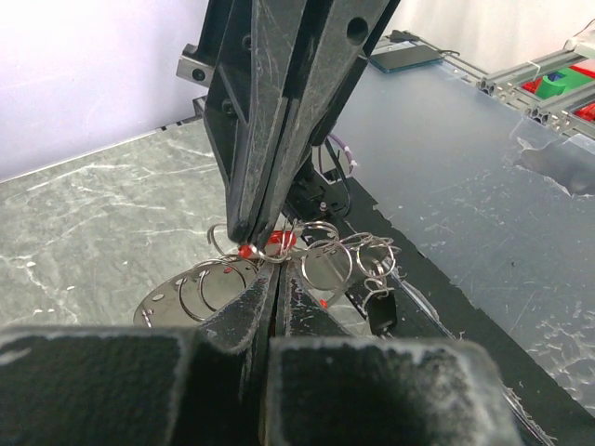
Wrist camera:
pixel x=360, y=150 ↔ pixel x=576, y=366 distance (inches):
15.6
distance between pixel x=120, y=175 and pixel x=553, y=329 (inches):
24.2
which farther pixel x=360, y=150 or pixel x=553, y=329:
pixel x=360, y=150
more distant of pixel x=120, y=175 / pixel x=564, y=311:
pixel x=120, y=175
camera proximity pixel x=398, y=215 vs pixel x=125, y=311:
pixel x=125, y=311
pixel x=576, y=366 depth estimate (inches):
14.4
